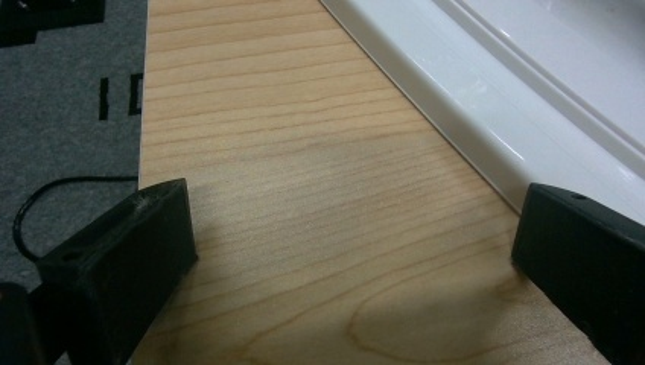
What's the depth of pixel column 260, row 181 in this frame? 0.109 m
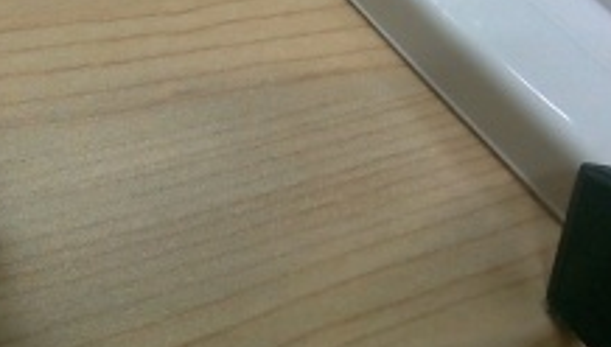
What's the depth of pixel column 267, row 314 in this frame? 0.099 m
